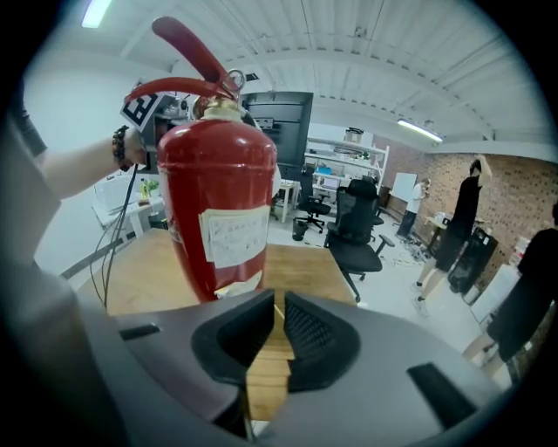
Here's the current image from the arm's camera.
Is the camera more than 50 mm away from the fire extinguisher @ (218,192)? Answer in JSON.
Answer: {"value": true}
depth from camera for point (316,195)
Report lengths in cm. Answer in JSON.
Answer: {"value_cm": 252.2}
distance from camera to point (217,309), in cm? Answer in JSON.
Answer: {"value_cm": 6.7}
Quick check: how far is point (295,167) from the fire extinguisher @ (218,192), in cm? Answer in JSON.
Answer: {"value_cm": 93.3}
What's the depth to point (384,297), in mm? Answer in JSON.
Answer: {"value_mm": 1116}
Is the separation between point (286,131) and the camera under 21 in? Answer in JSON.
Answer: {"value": false}
